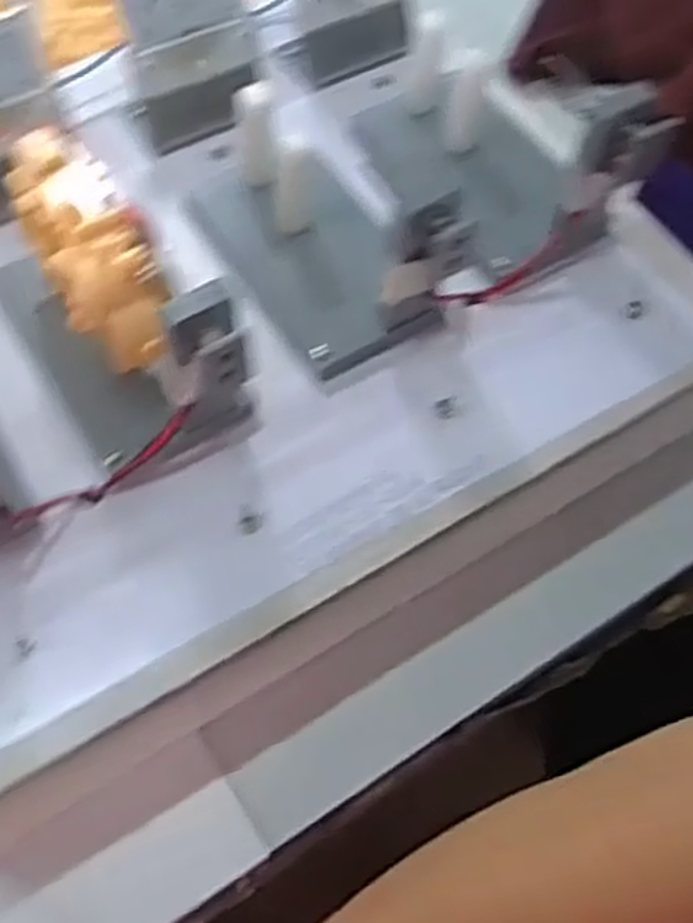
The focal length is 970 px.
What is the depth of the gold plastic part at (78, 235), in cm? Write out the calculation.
Opposite edges: (31, 131), (158, 366)
Physical size: about 9.9 cm
Size in pixels = sqrt((158 - 31)^2 + (366 - 131)^2) = 267 px
Depth = focal length * physical size / size in pixels = 970 * 9.9 / 267 = 36.0 cm
